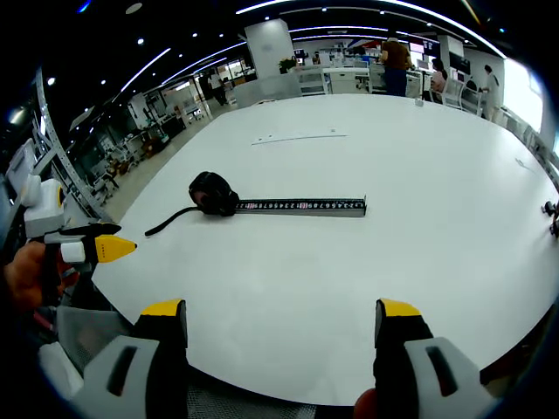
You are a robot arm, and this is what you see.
From the viewpoint of this photo, point [155, 312] is 0.08 m away.
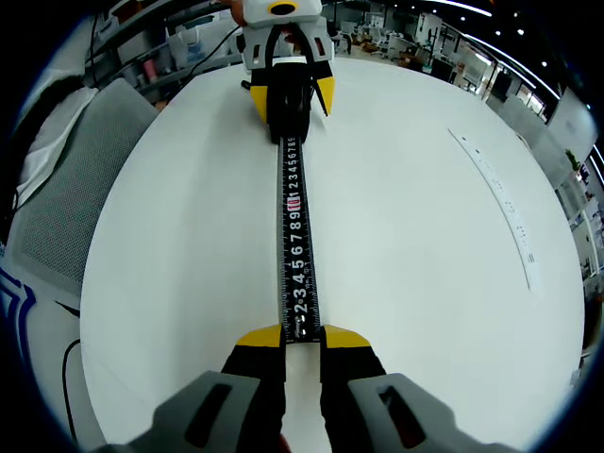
From the viewpoint of this photo, point [440, 378] is 0.10 m away.
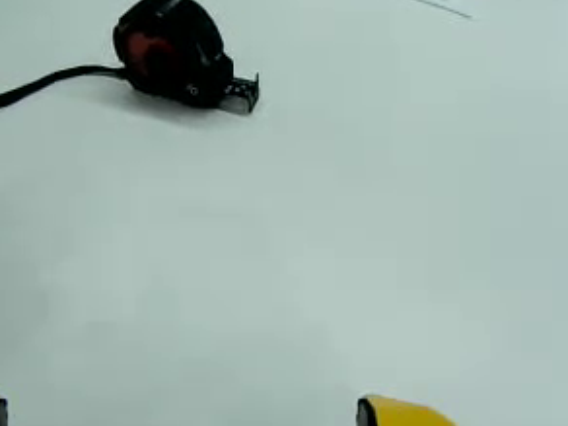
From the viewpoint of this photo, point [28, 259] is 0.24 m away.
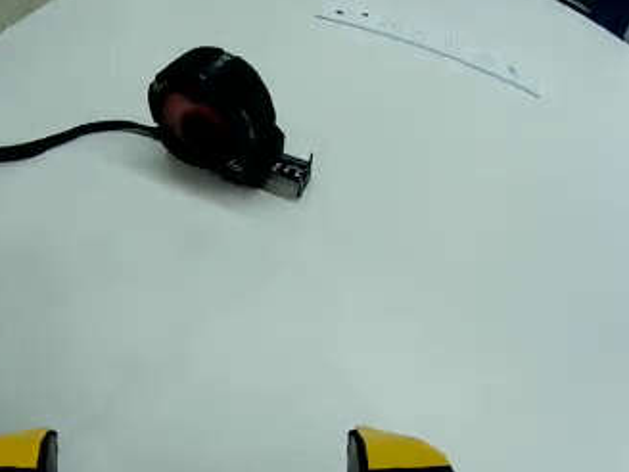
From the viewpoint of this photo, point [37, 451] is 0.07 m away.
